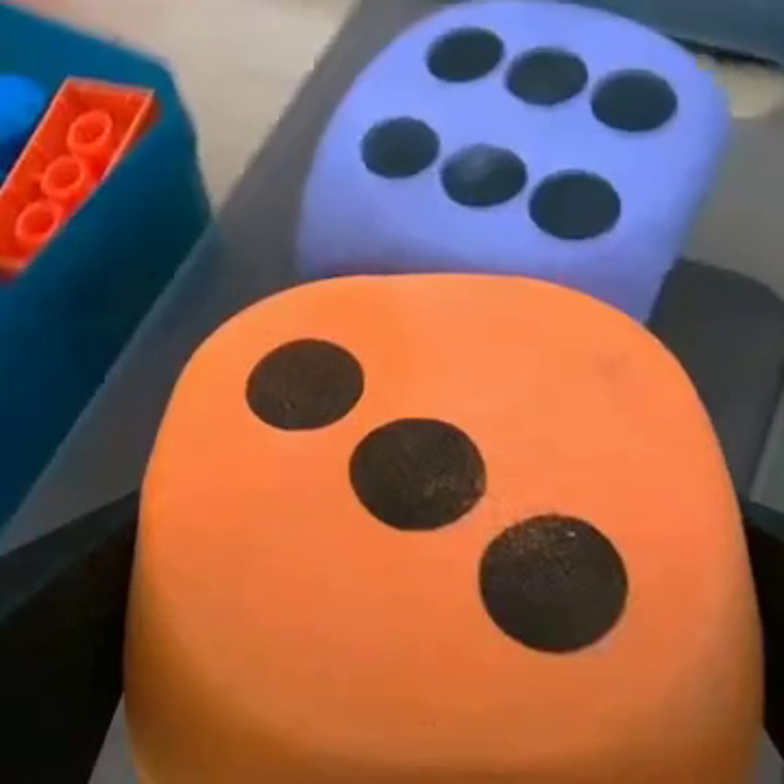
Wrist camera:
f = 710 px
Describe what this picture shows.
A close-up of an orange die between dark gripper fingers, with a purple die behind it and a teal object with a red toy brick at the left.
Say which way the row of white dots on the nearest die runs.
The dots on the nearest die are black, not white, and they run diagonally from upper left to lower right.
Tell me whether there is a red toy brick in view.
Yes, a red toy brick is partly visible at the upper left.
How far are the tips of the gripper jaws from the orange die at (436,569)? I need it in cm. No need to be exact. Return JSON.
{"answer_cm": 3}
